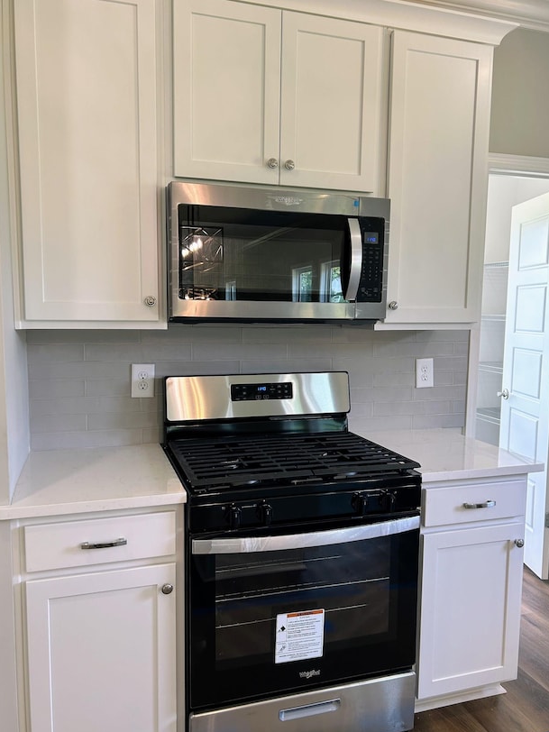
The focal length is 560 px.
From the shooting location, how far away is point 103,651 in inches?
62.8

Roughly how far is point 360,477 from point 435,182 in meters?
1.16

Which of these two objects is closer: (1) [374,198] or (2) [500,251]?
(1) [374,198]

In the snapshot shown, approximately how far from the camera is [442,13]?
2029 millimetres

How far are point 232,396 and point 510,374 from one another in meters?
2.01

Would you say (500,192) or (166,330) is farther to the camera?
(500,192)

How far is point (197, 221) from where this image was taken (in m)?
1.81

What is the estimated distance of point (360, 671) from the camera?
1803 mm

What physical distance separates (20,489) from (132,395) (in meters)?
0.62

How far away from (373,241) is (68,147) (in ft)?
3.44

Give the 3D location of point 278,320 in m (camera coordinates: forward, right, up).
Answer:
(1.98, 0.01, 0.16)

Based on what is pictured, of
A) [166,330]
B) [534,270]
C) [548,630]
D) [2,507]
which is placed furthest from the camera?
[534,270]

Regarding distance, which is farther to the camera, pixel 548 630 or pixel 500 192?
pixel 500 192

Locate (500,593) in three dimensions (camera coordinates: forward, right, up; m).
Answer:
(1.99, 0.81, -0.81)

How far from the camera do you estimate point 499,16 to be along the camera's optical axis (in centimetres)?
250

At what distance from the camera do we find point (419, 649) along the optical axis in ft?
6.22

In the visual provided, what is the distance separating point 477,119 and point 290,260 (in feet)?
3.10

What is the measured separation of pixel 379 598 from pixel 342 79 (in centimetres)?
176

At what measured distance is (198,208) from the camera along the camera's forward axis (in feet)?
5.93

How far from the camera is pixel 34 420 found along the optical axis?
80.7 inches

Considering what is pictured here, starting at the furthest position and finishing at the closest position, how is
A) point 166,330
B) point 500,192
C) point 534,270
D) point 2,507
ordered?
point 500,192, point 534,270, point 166,330, point 2,507

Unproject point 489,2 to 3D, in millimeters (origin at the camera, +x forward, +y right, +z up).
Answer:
(2435, 932, 1573)

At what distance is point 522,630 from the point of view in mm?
2577
